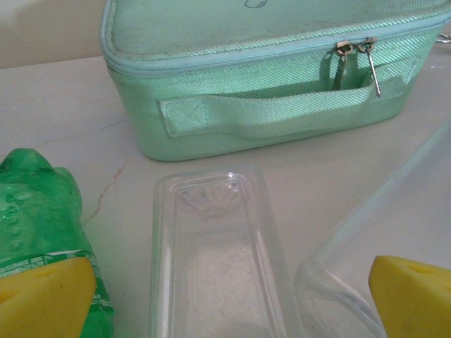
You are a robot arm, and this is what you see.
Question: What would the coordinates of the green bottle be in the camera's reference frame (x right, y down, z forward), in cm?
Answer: [-9.4, 2.1, 13.6]

